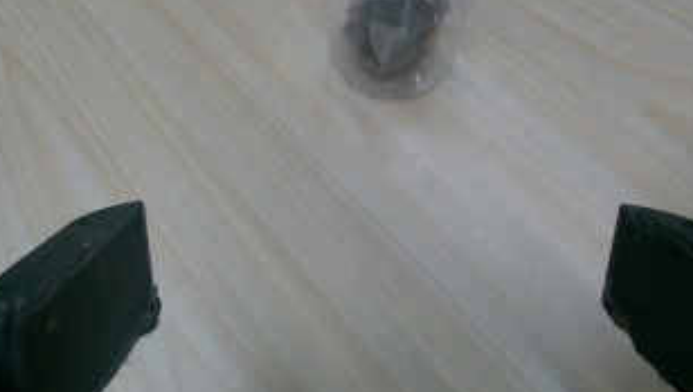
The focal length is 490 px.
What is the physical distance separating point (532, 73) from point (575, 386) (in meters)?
0.115

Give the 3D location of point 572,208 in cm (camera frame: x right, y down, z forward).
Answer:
(7.4, 0.4, 16.3)

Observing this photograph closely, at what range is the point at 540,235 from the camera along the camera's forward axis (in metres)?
0.158

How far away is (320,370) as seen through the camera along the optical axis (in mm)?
140

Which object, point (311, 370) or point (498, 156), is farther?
point (498, 156)

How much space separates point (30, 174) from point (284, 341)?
0.371ft

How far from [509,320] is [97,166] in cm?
14.9

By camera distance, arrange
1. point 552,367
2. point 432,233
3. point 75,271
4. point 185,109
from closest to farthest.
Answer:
point 75,271
point 552,367
point 432,233
point 185,109

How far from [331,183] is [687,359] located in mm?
114

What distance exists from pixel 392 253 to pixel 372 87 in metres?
0.066

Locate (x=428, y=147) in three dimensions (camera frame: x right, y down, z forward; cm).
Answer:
(2.9, -1.7, 17.6)

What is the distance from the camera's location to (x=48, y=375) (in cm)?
6.0

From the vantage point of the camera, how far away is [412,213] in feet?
0.535

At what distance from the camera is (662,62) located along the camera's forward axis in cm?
19.3

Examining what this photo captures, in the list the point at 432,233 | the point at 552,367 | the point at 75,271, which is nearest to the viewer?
the point at 75,271

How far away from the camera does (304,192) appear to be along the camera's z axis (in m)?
0.168

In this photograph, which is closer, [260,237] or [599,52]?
[260,237]

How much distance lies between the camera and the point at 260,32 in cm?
20.5

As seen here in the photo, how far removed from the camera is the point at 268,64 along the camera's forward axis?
0.196 metres

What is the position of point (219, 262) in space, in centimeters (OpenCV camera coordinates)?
(-4.1, 2.1, 15.6)

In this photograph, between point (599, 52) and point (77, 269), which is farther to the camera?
point (599, 52)

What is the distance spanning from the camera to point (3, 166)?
0.176 metres

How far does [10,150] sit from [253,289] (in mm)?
111
